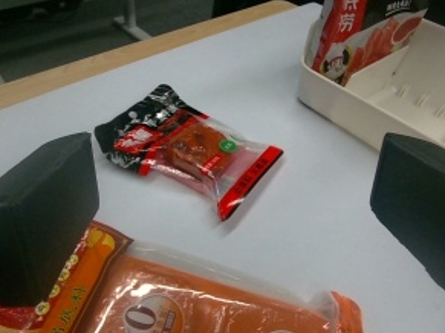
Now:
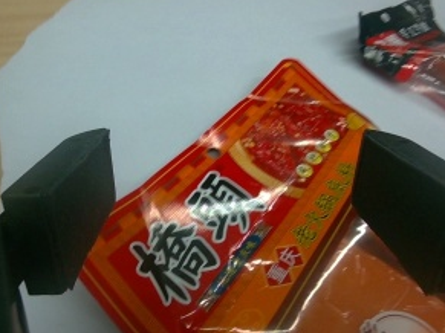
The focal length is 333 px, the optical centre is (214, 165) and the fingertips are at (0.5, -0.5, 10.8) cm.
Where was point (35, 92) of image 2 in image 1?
out of view
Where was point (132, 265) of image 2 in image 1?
out of view
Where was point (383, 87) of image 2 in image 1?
[134, 182]
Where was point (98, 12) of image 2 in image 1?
out of view
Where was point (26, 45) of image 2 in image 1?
out of view
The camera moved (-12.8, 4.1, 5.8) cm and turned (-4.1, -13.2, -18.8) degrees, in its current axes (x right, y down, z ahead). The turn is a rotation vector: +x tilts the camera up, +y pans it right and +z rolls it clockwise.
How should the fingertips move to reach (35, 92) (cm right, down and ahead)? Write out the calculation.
Same point in image 1: out of view, so can't triangulate
Depth by eye: about 20.2 cm
Right of the camera = (x - centre x) * depth / focal length = (35 - 214) * 20.2 / 333 = -10.9 cm
Down from the camera = (y - centre y) * depth / focal length = (92 - 165) * 20.2 / 333 = -4.4 cm
Offset = (right, down, depth) - fingertips = (-10.9, -4.4, 20.2) - (0.5, -0.5, 10.8) = (-11.4, -3.9, 9.4) cm
If I closed now, would that point be between the fingertips? no
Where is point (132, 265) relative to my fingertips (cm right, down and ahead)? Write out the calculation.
Same point in image 1: out of view, so can't triangulate
Depth by eye: about 13.1 cm
Right of the camera = (x - centre x) * depth / focal length = (132 - 214) * 13.1 / 333 = -3.2 cm
Down from the camera = (y - centre y) * depth / focal length = (265 - 165) * 13.1 / 333 = 3.9 cm
Offset = (right, down, depth) - fingertips = (-3.2, 3.9, 13.1) - (0.5, -0.5, 10.8) = (-3.7, 4.4, 2.3) cm
If I closed now, would that point be between the fingertips? no
